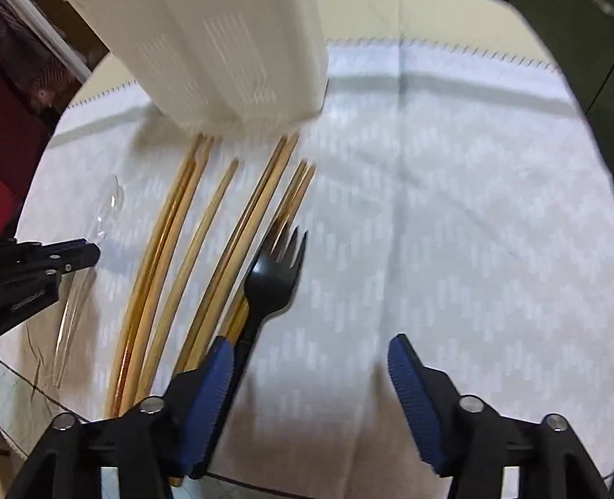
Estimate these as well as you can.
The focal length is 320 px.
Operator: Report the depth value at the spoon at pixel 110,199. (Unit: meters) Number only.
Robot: 0.234
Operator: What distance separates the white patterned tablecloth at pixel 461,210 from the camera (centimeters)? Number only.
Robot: 17.2
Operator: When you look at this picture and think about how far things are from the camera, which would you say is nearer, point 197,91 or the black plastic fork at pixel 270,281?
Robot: black plastic fork at pixel 270,281
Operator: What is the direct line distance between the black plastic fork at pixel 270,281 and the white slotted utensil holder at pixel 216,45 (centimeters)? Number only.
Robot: 14.5
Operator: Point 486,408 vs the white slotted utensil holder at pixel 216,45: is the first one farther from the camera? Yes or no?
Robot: No.
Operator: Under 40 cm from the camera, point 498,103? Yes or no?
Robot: Yes.
